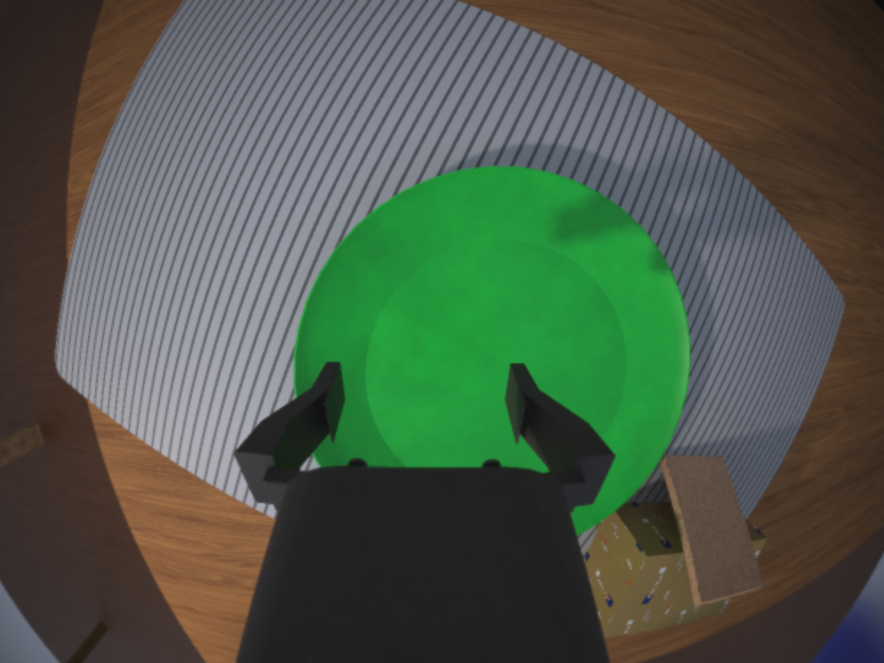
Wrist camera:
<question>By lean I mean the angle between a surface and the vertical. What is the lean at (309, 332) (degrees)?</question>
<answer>53</answer>
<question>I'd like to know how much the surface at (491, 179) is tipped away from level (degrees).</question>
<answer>36</answer>
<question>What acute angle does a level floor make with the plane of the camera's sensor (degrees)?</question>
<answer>9</answer>
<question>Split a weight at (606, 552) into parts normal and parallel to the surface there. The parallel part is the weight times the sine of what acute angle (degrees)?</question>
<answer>90</answer>
